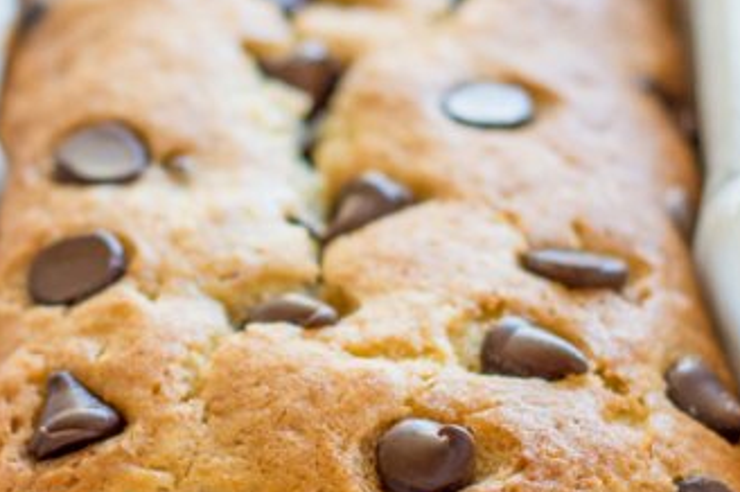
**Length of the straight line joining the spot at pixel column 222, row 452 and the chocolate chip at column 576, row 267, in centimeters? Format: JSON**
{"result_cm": 5.4}

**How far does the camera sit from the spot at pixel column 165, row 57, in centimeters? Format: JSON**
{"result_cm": 42.7}

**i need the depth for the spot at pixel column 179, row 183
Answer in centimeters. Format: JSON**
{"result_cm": 40.8}

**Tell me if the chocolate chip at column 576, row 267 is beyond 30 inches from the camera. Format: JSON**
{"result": false}

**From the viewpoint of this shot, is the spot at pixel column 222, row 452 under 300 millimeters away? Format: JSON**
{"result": false}

